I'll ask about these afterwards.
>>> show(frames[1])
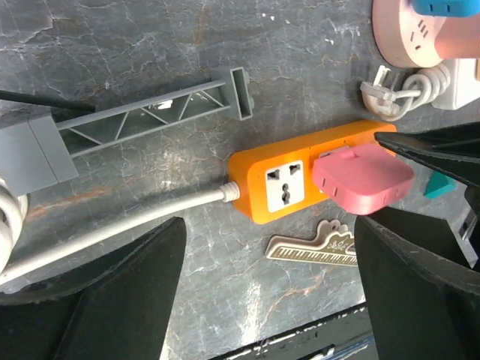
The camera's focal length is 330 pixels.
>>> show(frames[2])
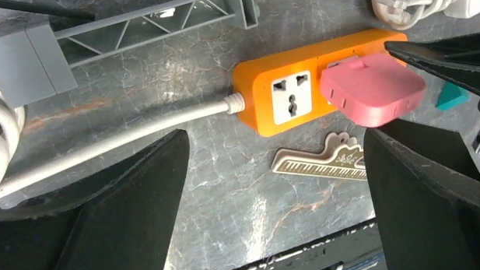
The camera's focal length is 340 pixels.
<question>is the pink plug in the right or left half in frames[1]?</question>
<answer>Right.</answer>
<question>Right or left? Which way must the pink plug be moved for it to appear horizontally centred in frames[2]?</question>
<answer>Left.</answer>
